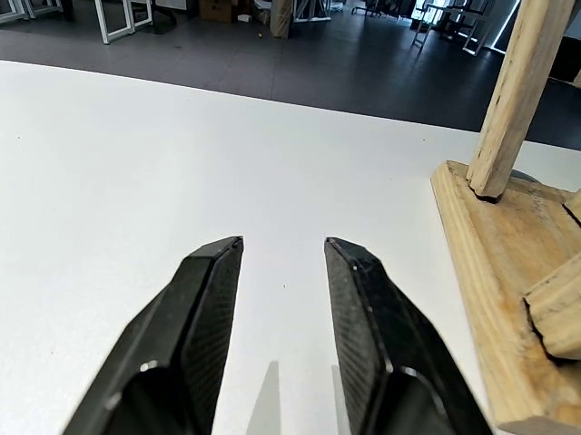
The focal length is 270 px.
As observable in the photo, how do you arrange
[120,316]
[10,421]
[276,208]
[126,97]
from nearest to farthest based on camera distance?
[10,421], [120,316], [276,208], [126,97]

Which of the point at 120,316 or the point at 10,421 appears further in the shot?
the point at 120,316

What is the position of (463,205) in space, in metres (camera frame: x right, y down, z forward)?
(0.147, -0.023, 0.234)

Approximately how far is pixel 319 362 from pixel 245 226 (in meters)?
0.11

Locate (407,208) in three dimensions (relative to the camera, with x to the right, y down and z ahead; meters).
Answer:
(0.111, -0.022, 0.261)

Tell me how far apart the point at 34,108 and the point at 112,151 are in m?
0.12

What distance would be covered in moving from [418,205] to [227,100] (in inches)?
10.98

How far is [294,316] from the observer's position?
0.16 metres

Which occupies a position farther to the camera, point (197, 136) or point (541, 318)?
point (197, 136)

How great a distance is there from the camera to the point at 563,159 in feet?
1.39

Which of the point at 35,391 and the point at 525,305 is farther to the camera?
the point at 525,305

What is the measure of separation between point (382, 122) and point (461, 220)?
23.6 cm

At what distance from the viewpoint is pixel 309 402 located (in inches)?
5.18

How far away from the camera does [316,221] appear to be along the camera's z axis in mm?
226

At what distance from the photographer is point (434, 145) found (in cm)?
37.7

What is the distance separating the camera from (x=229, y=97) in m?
0.38

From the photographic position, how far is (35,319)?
0.14m

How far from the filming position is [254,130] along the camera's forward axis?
32.3 centimetres

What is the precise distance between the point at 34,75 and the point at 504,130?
50.8cm

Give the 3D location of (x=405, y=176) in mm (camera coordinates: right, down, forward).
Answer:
(127, -62, 306)

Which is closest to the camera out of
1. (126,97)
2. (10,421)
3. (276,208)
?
(10,421)

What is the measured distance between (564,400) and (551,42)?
0.22m

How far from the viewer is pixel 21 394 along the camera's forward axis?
0.379 feet
